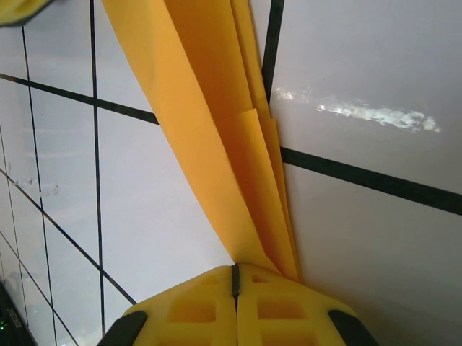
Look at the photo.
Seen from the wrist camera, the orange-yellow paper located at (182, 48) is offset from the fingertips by 0.016 m to the left.
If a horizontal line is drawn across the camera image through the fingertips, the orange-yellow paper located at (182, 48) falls above it.
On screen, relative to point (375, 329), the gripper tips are higher.
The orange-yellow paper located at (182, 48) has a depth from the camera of 0.079 m.
